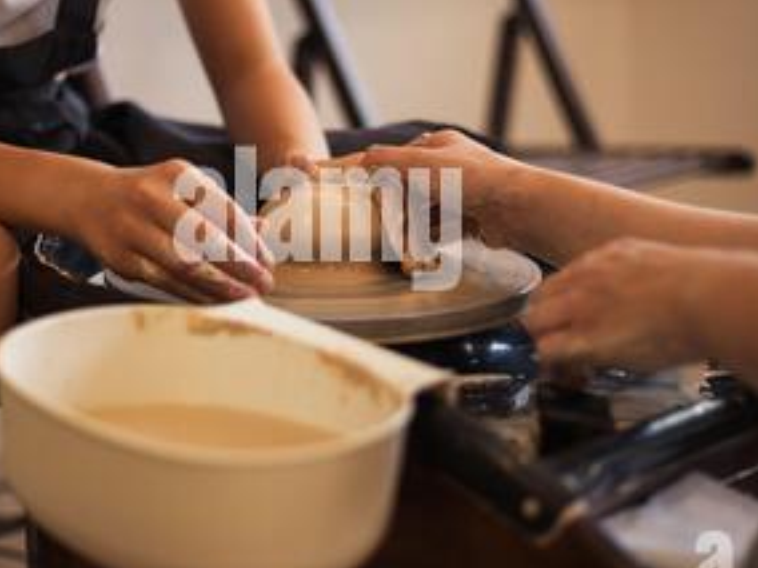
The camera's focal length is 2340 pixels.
The white plastic bowl is at a depth of 1.24 metres.
